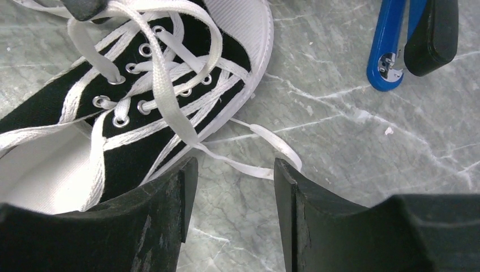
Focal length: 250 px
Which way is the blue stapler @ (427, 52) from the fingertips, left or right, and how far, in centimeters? Maybe 14.3 centimeters right.
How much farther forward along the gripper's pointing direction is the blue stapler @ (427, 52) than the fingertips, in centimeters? Something like 8.4 centimeters.
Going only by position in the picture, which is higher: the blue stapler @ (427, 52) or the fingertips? The blue stapler @ (427, 52) is higher in the picture.
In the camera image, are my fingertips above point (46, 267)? Yes.
